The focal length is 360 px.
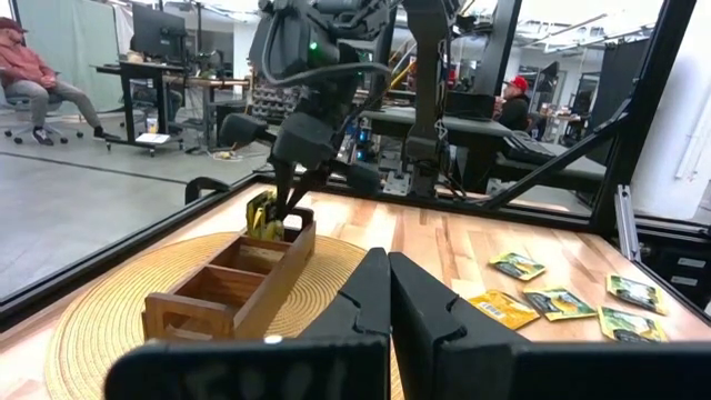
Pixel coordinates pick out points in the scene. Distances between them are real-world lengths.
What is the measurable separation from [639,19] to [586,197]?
3.827 m

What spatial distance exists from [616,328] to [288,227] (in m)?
0.415

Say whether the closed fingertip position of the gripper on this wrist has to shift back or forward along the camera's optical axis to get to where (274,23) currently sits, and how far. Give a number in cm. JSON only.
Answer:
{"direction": "forward", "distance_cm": 21.1}

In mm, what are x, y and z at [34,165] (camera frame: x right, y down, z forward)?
(-2654, -314, 2918)

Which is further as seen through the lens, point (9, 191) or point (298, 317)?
point (9, 191)

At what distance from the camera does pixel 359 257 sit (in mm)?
515

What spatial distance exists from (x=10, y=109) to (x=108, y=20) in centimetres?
140.2

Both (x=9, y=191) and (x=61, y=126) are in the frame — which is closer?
(x=9, y=191)

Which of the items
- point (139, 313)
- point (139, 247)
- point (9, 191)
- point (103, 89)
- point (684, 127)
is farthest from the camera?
point (103, 89)

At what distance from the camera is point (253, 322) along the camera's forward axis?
1.040 ft

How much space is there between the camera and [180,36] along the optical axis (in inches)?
140.98

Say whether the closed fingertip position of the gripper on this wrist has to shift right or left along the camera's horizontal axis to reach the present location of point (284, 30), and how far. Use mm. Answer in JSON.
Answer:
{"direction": "left", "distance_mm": 77}

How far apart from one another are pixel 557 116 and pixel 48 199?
4.472 metres

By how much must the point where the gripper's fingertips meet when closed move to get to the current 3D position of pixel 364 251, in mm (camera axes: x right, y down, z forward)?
(-1, 52, 418)

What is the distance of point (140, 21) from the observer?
10.871ft

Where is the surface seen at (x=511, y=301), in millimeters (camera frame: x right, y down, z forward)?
(188, 121, 440)

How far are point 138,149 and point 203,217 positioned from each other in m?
3.633

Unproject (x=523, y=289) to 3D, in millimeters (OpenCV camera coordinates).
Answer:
(219, 114, 475)

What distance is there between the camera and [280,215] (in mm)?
458

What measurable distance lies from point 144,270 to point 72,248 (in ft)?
6.462

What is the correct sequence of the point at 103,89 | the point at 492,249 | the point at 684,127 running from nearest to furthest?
1. the point at 492,249
2. the point at 684,127
3. the point at 103,89

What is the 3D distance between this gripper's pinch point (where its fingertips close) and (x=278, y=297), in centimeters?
29.0

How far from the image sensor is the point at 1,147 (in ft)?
10.627

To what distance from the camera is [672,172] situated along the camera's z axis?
3428 mm

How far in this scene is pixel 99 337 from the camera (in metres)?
0.319

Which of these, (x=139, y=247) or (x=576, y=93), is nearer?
(x=139, y=247)

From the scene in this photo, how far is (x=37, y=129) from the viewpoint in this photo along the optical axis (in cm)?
343.0
